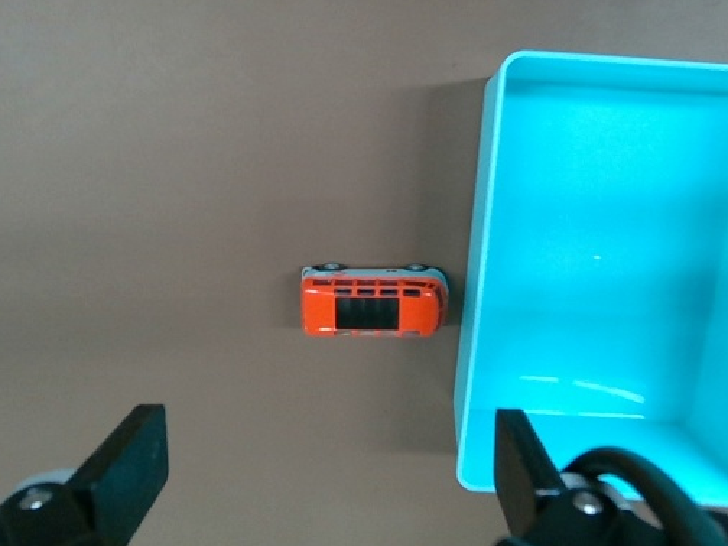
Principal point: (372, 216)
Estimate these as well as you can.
Q1. Give me the signed offset of the small orange-red toy bus from the camera along each of the axes x forward, y right, z down, in mm.
A1. (435, 21, 66)

